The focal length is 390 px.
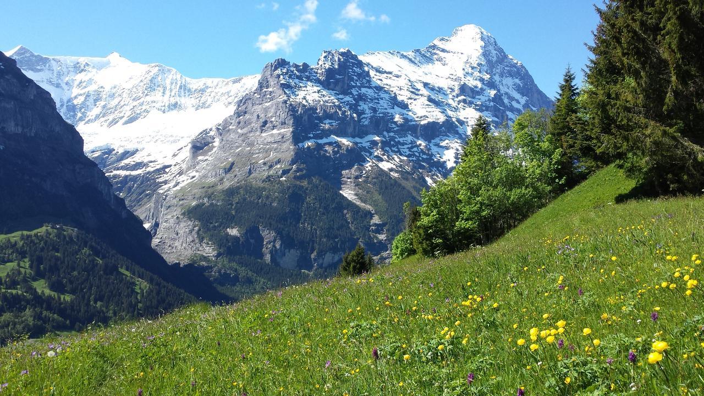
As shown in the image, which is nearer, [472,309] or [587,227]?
[472,309]

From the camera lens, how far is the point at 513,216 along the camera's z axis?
37688 mm

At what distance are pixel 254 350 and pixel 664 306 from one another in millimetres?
5884

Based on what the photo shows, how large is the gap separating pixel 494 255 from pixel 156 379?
900 centimetres

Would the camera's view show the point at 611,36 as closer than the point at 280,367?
No

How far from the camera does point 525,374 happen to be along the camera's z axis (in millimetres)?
3443

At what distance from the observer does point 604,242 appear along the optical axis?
8906 mm

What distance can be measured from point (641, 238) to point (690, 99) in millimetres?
13564

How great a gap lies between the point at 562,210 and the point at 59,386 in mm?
29242

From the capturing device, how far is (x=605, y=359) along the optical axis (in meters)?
3.20

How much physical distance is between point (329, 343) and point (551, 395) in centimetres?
394

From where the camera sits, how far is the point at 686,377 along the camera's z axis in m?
2.54

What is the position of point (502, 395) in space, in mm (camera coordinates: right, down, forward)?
(1239, 1618, 3201)

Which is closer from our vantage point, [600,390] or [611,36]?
[600,390]

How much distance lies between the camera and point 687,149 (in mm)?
16609

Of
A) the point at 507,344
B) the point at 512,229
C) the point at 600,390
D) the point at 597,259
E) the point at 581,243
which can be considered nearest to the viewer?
the point at 600,390

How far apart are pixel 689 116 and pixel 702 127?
80 centimetres

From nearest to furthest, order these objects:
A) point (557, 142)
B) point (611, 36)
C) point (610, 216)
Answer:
1. point (610, 216)
2. point (611, 36)
3. point (557, 142)

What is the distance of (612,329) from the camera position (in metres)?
4.08

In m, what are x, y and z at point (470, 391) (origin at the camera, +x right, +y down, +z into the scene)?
(1.02, 1.67, 3.37)

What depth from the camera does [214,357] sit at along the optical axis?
6.72m

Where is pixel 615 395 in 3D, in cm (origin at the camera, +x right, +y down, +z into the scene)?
(171, 128, 254)

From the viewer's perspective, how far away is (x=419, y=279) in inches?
391
